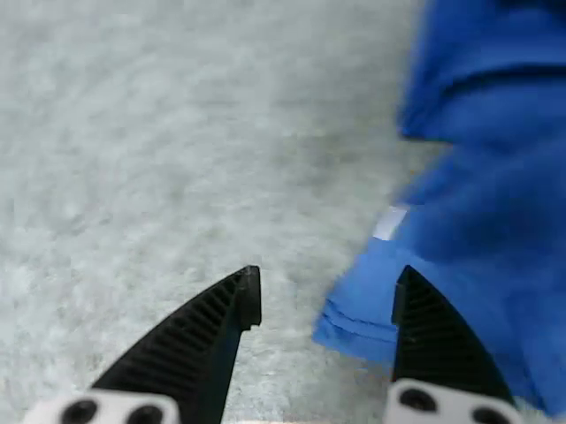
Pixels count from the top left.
how far away is pixel (106, 89) from pixel (412, 178)
a: 20.2 cm b: 11.5 cm
-> b
Pixel (412, 178) and pixel (401, 407): which one is nearer to the camera?
a: pixel (412, 178) b: pixel (401, 407)
-> b
does the camera sit more than 40 cm from pixel (289, 123)
a: Yes b: No
-> b
How far does pixel (140, 261) sit from pixel (373, 356)?
a: 5.4 cm b: 11.1 cm
-> b
In three-dimensional space, how far apart are pixel (301, 350) and pixel (401, 407)?
a: 30.4 cm b: 7.0 cm c: 11.4 cm d: 18.6 cm
-> c
So how far away from us is pixel (140, 261) in this picture?
a: 16.7 cm b: 30.4 cm
-> a
am i right that pixel (373, 356) is further from camera than pixel (106, 89)
a: No b: Yes
-> b
Find out if pixel (301, 350) is farther than 12 cm from the camera
a: Yes b: No
-> a
